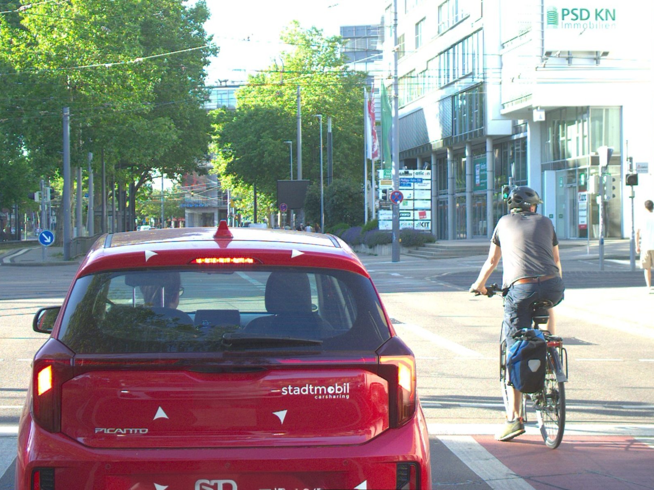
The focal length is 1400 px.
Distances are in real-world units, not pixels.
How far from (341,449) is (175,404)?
64 cm

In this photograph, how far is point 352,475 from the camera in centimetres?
512

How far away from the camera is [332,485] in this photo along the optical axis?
514 cm

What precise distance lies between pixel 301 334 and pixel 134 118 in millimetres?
61117

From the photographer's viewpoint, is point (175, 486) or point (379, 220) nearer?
point (175, 486)

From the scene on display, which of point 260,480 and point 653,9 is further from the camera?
point 653,9

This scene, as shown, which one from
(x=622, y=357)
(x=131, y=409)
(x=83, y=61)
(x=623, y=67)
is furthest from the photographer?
(x=623, y=67)

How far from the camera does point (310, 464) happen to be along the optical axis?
5.10 metres

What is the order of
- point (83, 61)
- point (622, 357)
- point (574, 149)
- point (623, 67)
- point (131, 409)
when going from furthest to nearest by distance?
point (574, 149) > point (623, 67) > point (83, 61) > point (622, 357) > point (131, 409)

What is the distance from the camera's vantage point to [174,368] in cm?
511

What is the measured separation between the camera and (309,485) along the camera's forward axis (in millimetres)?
5050

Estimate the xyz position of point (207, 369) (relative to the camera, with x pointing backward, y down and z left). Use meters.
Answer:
(-5.15, 0.46, 0.44)

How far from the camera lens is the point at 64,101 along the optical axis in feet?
203

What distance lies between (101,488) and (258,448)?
58cm

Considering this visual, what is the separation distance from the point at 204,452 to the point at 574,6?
6344cm

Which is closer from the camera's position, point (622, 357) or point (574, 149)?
point (622, 357)

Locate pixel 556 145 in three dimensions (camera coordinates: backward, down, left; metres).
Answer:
(-75.30, -5.32, -12.32)

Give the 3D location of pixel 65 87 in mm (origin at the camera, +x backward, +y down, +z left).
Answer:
(-64874, -7269, 12141)

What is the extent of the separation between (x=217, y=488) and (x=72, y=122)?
2390 inches

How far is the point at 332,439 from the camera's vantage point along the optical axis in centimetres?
514

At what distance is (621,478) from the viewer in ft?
28.3

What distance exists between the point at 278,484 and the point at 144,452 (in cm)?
51

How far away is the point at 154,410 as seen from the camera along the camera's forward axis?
16.6ft
